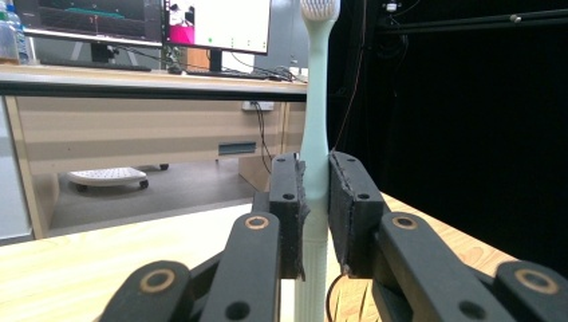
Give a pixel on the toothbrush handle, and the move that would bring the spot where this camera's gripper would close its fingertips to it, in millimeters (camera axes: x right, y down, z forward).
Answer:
(315, 134), offset (2, -17, -9)

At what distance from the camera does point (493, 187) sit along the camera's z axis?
41.44 inches

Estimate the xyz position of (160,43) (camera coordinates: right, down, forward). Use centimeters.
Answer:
(-66.8, -63.1, 155.5)

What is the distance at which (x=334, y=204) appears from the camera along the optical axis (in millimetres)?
96

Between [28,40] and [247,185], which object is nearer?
[28,40]

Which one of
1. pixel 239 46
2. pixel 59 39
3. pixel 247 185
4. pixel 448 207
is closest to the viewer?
pixel 448 207

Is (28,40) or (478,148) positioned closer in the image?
(478,148)

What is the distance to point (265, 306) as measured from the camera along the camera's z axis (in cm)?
4.8

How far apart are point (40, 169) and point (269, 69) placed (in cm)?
135.0

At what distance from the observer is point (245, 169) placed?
2.05 m

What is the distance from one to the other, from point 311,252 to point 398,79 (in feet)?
4.81

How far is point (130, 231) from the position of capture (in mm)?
369

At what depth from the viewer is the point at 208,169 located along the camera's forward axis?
218.8 centimetres

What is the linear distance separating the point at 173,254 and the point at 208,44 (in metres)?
1.56

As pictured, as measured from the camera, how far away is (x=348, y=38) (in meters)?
1.39

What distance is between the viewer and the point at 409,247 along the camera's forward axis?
0.206 ft

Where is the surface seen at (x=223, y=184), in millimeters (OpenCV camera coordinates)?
(-413, 157, 1963)

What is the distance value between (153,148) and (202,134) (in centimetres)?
23.7
